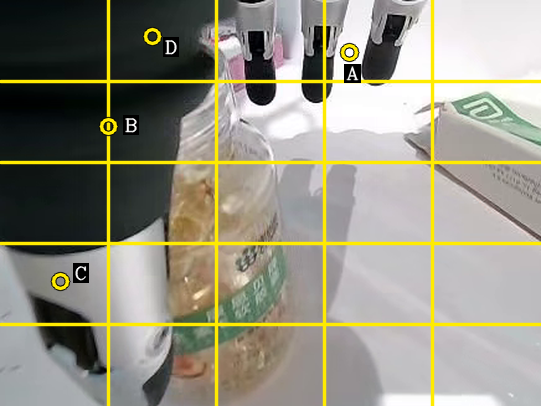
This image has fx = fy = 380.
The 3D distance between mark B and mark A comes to 0.251 meters.
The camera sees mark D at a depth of 0.045 meters.
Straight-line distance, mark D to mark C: 0.037 meters.
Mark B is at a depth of 0.048 meters.
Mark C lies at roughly 0.058 meters from the camera.
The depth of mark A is 0.266 meters.
